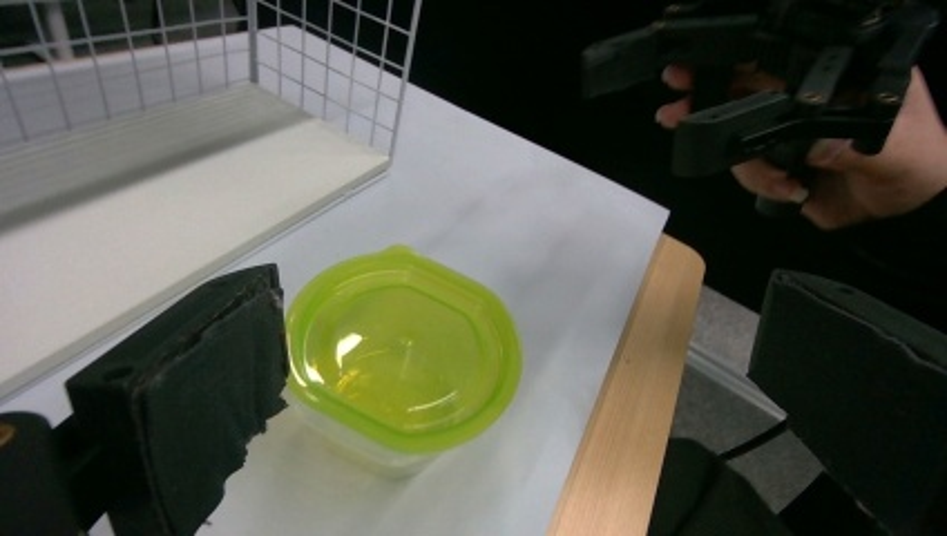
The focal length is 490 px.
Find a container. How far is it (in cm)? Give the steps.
Position in the image: (403, 353)
Edges: (298, 299), (508, 404)
Span in pixels = √((508 - 298)² + (404 - 299)²) = 235 px
Physical span ≈ 10.1 cm
Depth = focal length × physical span / span in pixels = 490 × 10.1 / 235 = 21.1 cm
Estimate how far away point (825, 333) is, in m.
0.07
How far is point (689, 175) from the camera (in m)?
0.18
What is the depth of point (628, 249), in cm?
43.1
